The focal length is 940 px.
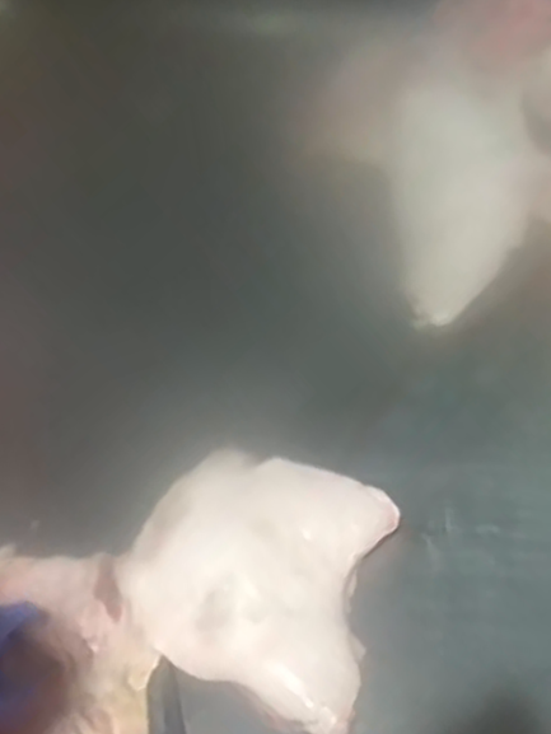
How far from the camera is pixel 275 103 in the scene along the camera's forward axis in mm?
1060

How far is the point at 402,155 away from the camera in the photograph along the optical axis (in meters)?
0.963

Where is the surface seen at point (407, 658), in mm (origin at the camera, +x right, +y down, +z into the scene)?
(99, 219, 677)

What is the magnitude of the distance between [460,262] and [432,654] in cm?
39.9

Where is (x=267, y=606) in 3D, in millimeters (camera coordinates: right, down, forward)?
(-6, 178, 684)

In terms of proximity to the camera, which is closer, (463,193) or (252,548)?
(252,548)

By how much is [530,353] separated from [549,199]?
0.546ft

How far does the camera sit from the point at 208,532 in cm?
71.0

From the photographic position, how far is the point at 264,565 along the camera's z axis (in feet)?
2.289

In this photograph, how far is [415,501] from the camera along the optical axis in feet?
2.547

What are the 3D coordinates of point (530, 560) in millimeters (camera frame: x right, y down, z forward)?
(202, 152, 715)

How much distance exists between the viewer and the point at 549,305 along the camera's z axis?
87.5cm

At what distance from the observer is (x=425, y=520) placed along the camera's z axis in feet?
2.508

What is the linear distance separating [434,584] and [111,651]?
25.5 cm

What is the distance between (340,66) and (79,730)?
0.711 meters

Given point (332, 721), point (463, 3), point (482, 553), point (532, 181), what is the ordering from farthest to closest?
1. point (463, 3)
2. point (532, 181)
3. point (482, 553)
4. point (332, 721)

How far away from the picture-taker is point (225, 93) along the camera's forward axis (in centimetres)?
109.0

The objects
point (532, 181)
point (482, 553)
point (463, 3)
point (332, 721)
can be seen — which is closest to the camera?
point (332, 721)

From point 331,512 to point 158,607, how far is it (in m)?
0.152

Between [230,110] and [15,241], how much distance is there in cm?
27.6

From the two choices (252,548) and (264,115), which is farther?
(264,115)

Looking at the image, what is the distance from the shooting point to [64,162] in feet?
3.652

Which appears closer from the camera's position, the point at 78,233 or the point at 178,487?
the point at 178,487
